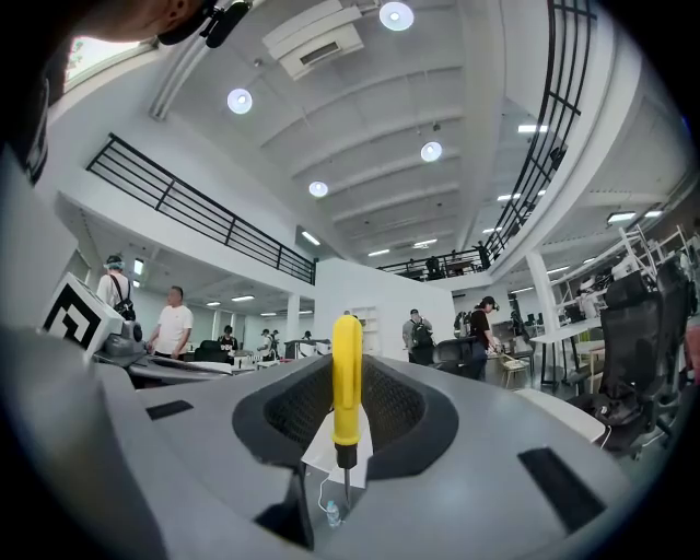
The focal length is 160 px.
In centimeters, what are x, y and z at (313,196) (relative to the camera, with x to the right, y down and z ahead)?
(-139.1, -298.7, 566.6)

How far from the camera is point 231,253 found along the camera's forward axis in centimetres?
283.1

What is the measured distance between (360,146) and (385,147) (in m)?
0.722

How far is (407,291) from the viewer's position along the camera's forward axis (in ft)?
13.355

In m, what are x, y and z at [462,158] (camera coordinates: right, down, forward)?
(3.454, -3.705, 3.888)

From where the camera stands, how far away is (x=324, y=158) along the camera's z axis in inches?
166.11

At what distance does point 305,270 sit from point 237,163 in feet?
11.979

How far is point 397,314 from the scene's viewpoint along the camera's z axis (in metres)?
3.982

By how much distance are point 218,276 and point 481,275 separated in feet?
24.761

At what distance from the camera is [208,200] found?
253.1cm

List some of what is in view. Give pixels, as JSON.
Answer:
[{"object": "yellow-handled metal screwdriver", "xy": [347, 373]}]

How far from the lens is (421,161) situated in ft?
13.971

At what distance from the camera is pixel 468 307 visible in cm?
477.4

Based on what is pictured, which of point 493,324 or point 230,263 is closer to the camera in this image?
point 230,263

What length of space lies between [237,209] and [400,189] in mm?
5134

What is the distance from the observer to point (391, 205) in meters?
5.927

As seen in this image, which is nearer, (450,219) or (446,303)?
(446,303)
